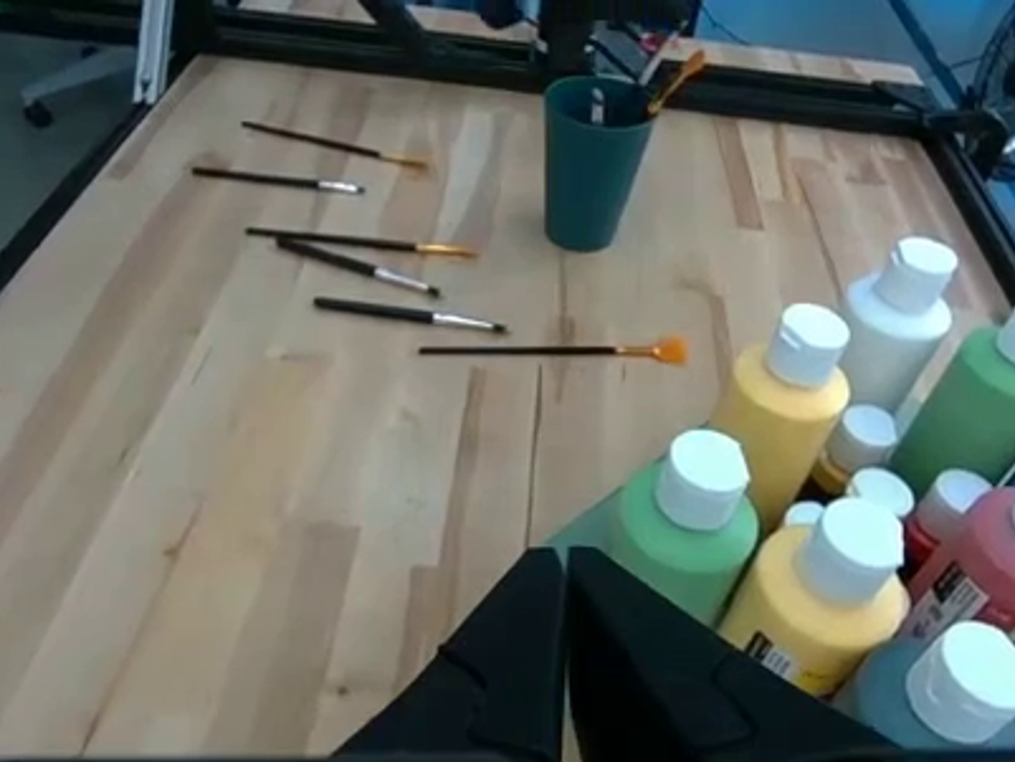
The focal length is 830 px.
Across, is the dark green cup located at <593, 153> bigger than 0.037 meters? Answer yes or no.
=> Yes
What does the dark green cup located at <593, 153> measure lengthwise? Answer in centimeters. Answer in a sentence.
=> The overall length of the dark green cup located at <593, 153> works out to 12.0 centimeters.
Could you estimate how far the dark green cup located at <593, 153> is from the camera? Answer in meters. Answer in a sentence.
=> The dark green cup located at <593, 153> lies at roughly 0.563 meters from the camera.
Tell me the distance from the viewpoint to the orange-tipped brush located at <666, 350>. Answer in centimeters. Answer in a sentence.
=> The depth of the orange-tipped brush located at <666, 350> is 55.6 centimeters.
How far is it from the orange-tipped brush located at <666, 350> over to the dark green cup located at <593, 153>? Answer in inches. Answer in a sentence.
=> Measured in 3D, the distance from the orange-tipped brush located at <666, 350> to the dark green cup located at <593, 153> is 5.7 inches.
